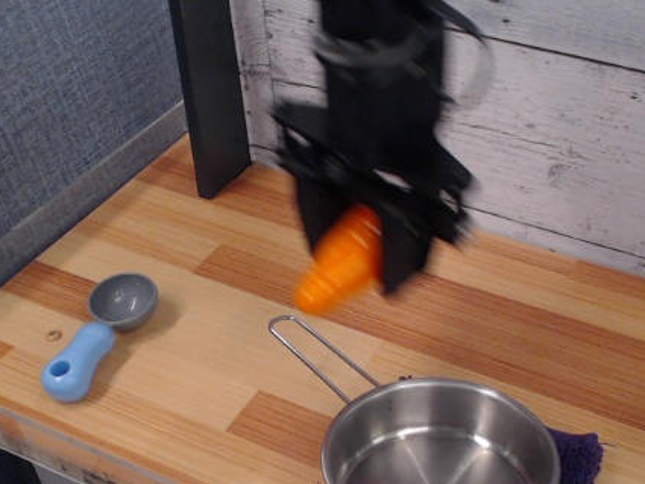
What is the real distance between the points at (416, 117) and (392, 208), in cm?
3.9
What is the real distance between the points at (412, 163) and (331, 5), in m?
0.07
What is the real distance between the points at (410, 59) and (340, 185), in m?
0.07
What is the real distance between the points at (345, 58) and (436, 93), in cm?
5.5
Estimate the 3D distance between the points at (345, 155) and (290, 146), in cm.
4.7
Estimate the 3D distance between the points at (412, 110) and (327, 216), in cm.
6.7
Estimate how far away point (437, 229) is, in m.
0.38
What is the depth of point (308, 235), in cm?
41.8
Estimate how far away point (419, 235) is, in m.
0.39
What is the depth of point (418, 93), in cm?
36.9
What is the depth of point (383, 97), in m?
0.35
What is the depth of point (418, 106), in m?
0.37
